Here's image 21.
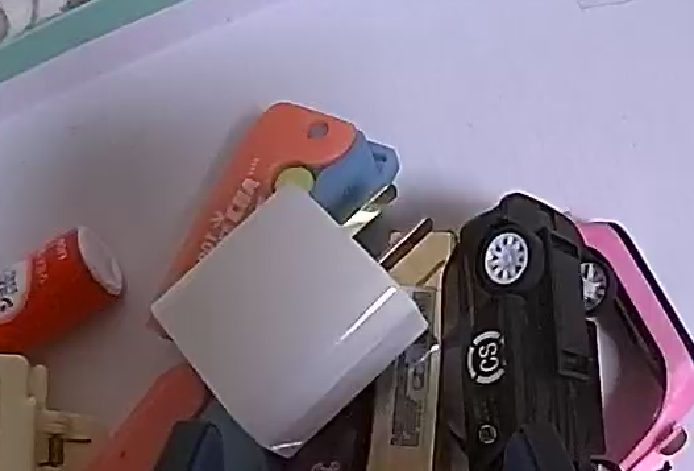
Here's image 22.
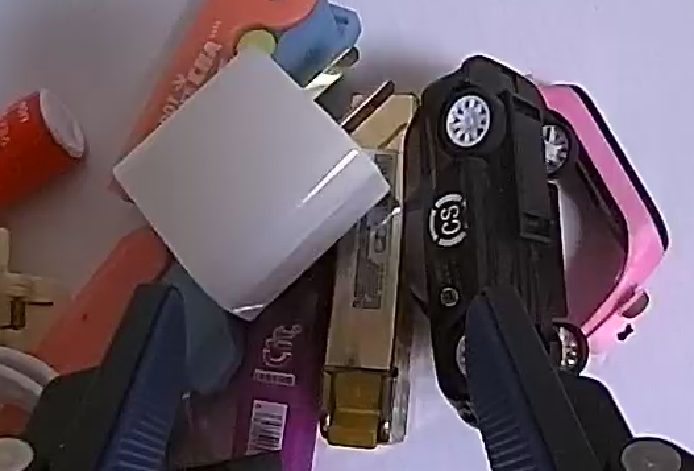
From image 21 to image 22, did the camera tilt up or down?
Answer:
down
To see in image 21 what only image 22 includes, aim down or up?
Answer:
down
